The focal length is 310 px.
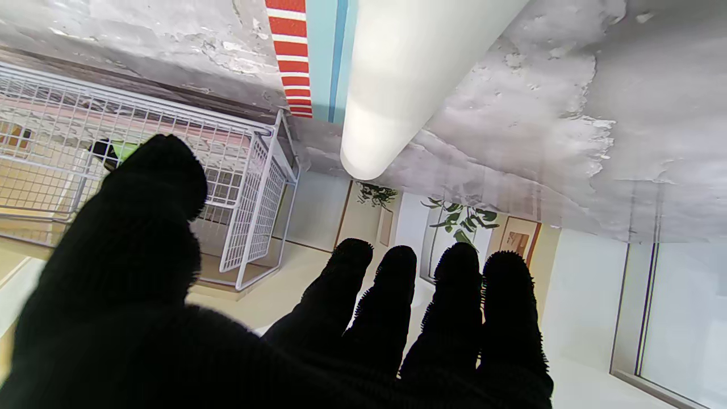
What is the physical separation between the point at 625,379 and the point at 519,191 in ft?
1.256

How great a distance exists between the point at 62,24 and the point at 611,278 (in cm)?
78.2

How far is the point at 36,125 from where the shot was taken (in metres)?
0.349

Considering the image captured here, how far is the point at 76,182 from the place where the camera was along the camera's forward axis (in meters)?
0.539

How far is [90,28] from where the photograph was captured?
22.9cm

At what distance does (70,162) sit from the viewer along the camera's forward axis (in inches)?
21.31

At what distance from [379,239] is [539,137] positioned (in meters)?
0.356

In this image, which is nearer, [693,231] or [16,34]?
[16,34]

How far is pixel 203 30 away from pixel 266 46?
0.041m

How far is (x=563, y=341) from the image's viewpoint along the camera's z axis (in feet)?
1.778

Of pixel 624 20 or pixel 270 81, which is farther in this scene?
pixel 270 81

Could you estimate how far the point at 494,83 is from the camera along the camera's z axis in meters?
0.186

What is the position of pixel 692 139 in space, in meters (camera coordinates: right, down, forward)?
(0.219, -0.046, 0.197)

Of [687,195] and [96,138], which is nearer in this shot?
[687,195]

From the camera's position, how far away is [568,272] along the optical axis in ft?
1.860

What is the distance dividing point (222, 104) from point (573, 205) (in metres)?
0.441

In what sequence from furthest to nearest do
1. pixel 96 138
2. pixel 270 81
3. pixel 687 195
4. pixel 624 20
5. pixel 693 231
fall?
pixel 693 231 > pixel 96 138 > pixel 687 195 > pixel 270 81 > pixel 624 20

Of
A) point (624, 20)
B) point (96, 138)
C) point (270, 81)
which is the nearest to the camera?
point (624, 20)

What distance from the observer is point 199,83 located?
0.924 ft

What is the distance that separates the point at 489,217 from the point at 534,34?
0.498 m

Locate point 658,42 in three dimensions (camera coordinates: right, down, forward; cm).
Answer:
(13.3, -7.4, 13.3)

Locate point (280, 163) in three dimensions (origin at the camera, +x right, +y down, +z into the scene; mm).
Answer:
(-96, -62, 407)

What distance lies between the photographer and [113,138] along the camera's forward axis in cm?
33.0
